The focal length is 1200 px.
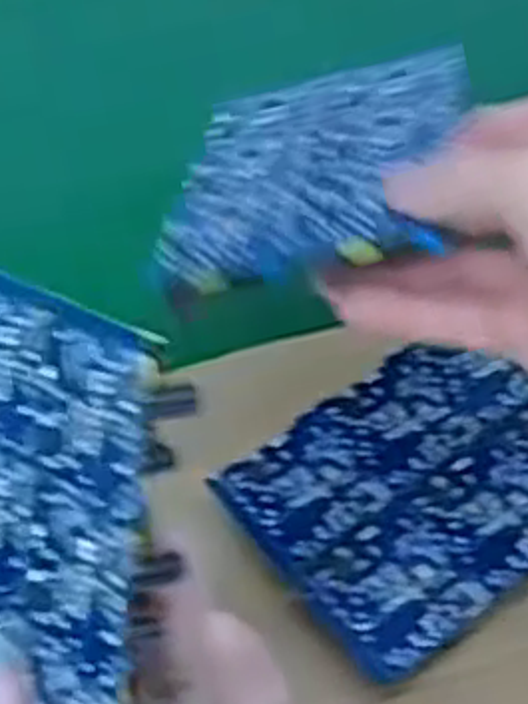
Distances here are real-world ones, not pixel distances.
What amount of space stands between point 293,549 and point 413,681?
0.057 metres

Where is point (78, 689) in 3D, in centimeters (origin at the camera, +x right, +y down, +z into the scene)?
(-4.5, 8.3, 30.3)

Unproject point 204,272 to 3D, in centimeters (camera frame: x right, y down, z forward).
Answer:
(-1.8, -2.4, 36.1)

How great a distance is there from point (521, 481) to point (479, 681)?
0.225 ft

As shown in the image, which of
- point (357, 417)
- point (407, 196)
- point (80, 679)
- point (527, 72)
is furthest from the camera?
point (527, 72)

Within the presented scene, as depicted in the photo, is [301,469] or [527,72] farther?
[527,72]

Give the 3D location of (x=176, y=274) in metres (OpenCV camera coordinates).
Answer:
(-0.027, -0.024, 0.366)

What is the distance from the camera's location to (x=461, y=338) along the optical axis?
1.132 ft

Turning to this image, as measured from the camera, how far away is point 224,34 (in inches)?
49.92

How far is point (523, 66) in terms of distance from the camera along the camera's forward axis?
3.829 ft

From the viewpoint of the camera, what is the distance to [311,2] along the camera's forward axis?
124.6 cm

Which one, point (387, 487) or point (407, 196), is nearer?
point (407, 196)

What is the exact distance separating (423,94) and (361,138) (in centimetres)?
3.4

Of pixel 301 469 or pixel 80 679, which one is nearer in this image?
pixel 80 679

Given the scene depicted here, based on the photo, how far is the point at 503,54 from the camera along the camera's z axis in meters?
1.176

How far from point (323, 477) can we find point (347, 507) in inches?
0.57

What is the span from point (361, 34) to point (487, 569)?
3.084 feet

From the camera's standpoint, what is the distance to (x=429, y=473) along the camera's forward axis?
1.358 ft

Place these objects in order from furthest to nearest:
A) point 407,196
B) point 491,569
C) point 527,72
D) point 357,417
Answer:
point 527,72 > point 357,417 > point 491,569 > point 407,196

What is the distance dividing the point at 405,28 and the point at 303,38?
0.111 metres

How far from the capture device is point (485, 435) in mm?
421

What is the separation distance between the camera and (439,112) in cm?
39.4

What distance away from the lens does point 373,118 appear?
404 mm
